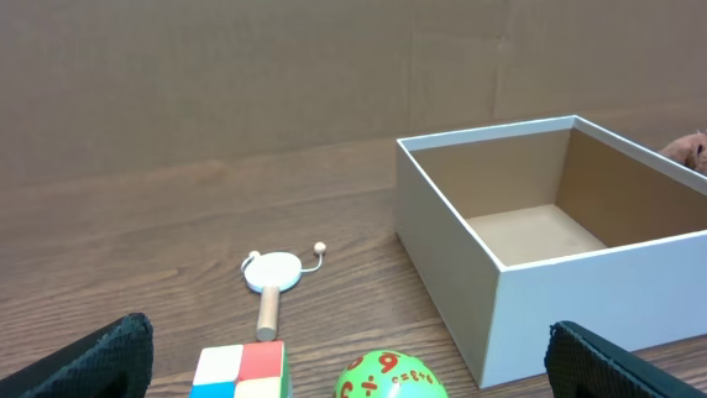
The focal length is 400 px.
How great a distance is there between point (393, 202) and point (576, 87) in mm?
425

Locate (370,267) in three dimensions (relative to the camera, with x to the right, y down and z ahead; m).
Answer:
(0.015, 0.064, 0.375)

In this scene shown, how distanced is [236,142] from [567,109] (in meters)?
0.552

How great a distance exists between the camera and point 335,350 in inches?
11.74

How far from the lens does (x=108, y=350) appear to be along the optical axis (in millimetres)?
78

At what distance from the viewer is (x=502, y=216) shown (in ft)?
1.401

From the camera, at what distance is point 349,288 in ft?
1.156

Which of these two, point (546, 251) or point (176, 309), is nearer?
point (176, 309)

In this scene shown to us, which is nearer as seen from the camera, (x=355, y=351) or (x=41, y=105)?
(x=355, y=351)

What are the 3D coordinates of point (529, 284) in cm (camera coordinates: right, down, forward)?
(9.5, 4.6, 21.7)

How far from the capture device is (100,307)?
1.137ft

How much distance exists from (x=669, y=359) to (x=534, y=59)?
483mm

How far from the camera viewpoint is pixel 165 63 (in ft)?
1.674

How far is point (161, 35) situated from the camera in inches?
19.42

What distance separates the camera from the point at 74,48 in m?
0.481

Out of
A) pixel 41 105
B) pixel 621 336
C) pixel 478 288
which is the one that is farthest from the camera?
pixel 41 105

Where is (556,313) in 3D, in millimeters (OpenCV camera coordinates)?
(120, 67, 236)

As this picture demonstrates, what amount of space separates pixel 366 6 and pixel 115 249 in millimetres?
422

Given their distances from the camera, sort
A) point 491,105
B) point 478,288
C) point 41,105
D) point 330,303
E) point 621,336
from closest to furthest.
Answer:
point 478,288 → point 621,336 → point 330,303 → point 41,105 → point 491,105

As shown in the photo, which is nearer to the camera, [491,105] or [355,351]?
[355,351]

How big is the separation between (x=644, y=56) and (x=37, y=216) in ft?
3.041

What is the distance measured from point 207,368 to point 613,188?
1.176ft

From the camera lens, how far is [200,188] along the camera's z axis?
521 mm
